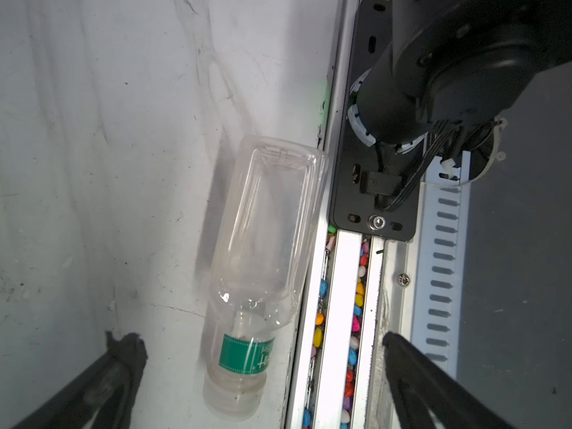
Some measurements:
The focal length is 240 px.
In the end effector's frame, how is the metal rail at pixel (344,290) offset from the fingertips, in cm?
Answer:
right: 6.4 / down: 5.6 / forward: 8.8
